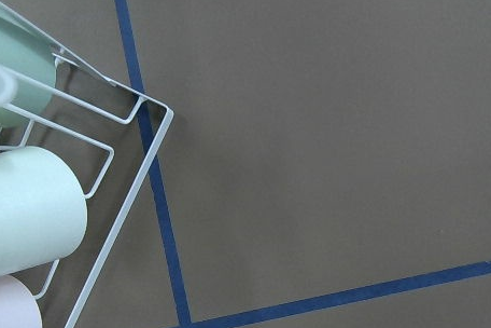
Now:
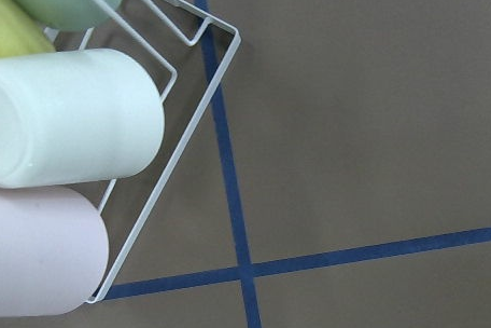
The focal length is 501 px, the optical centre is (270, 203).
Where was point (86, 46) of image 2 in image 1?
[32, 127]
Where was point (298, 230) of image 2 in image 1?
[234, 289]
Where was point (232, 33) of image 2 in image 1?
[164, 109]
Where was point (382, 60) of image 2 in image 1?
[304, 126]
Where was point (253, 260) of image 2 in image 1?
[193, 319]
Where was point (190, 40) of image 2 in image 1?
[124, 119]
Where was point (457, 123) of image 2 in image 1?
[375, 181]
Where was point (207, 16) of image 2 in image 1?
[140, 96]
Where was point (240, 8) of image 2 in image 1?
[171, 84]
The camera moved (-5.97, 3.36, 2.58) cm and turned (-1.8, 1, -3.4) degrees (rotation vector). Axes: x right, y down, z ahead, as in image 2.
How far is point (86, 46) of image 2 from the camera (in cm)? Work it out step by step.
Same point in image 1: (32, 127)
Lens distortion: small
Without the rotation = (32, 127) rotated by (1.8, -1, 3.4) degrees = (25, 96)
Parallax in x = 25 - 86 = -61 px
Pixels from centre = 25 - 270 = -245 px
Depth = (focal length * move right - pixels from centre * move ahead) / parallax = (501 * (-5.97) - (-245) * 2.58) / (-61) = (-2990.97 - (-632.1)) / (-61) = -2358.87 / (-61) = 38.7 cm
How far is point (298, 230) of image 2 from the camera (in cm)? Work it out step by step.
Same point in image 1: (234, 289)
Lens distortion: small
Without the rotation = (234, 289) rotated by (1.8, -1, 3.4) degrees = (221, 270)
Parallax in x = 221 - 298 = -77 px
Pixels from centre = 221 - 270 = -49 px
Depth = (focal length * move right - pixels from centre * move ahead) / parallax = (501 * (-5.97) - (-49) * 2.58) / (-77) = (-2990.97 - (-126.42)) / (-77) = -2864.55 / (-77) = 37.2 cm
